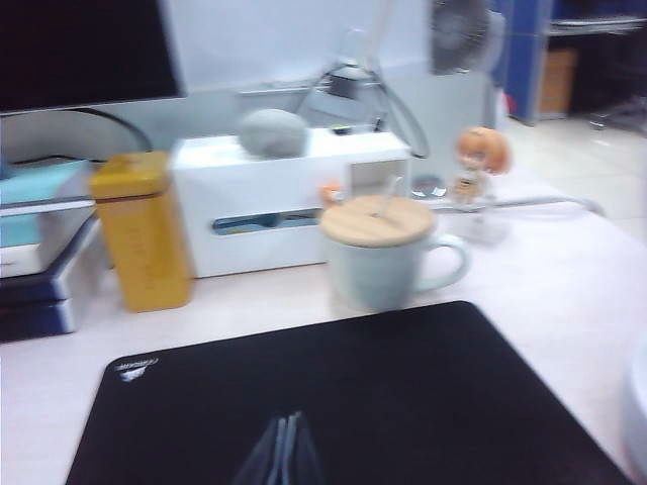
**Question:** how far apart the lidded mug near x=381, y=253 and the spot at x=112, y=67
**Answer:** About 301 millimeters.

**Question:** I'm wondering how far the black mat near x=335, y=393 is from the spot at x=380, y=111.
**Answer:** About 393 millimeters.

**Question:** When you look at this photo, can you tell me which of the two, the spot at x=112, y=67 or the black mat near x=335, y=393, is positioned farther away from the camera that took it?
**Answer:** The spot at x=112, y=67.

**Question:** Is the lidded mug near x=381, y=253 farther from the camera than the spot at x=235, y=129? (yes/no)
**Answer:** No.

**Question:** Give the depth of the spot at x=380, y=111 relative to the camera.
**Answer:** About 600 millimeters.

